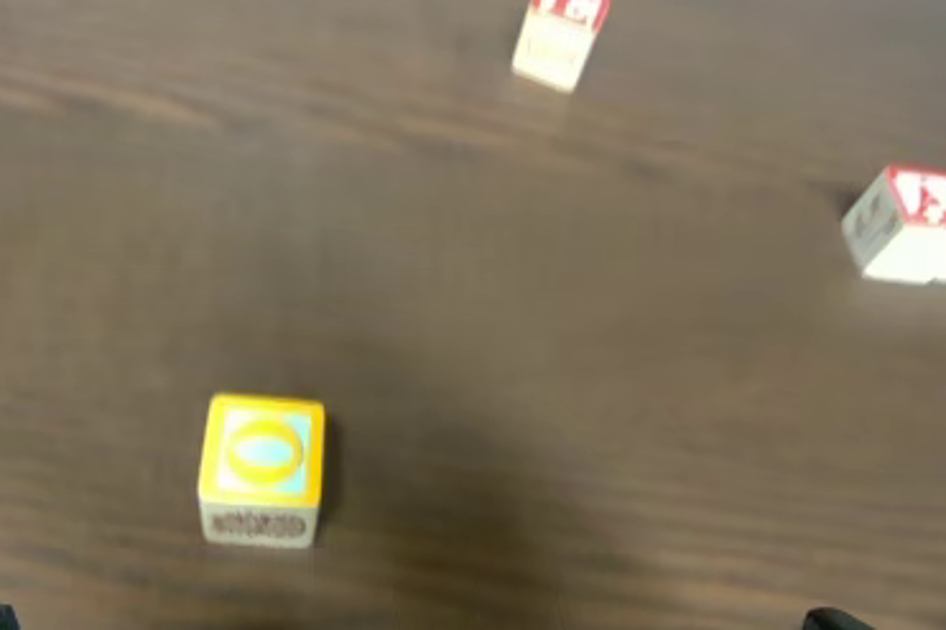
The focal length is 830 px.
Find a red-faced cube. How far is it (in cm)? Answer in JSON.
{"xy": [939, 225], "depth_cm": 30.0}
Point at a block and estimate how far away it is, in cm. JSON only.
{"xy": [266, 432], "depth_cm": 21.4}
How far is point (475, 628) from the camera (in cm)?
22.5
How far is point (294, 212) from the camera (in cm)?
29.7
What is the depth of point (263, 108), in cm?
32.4
